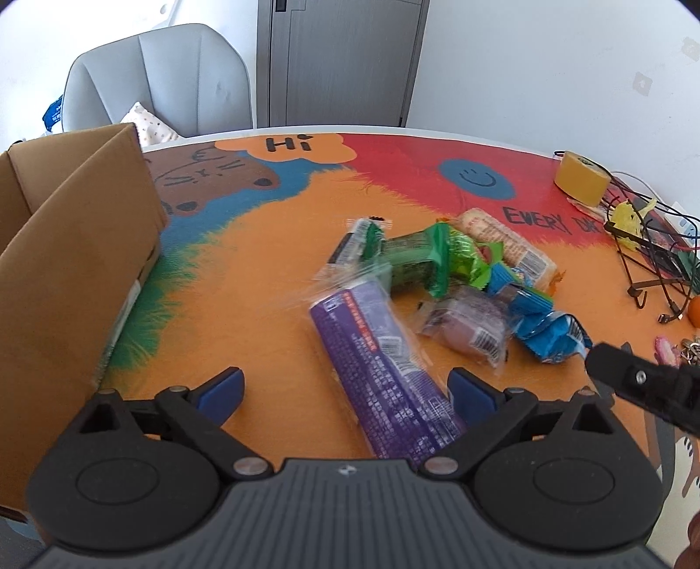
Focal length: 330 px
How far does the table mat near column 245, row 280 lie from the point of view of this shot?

20.1 centimetres

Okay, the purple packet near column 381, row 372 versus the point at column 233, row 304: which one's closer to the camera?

The purple packet near column 381, row 372

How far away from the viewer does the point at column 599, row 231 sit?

31.0 centimetres

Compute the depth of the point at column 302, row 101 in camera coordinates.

155.2 centimetres

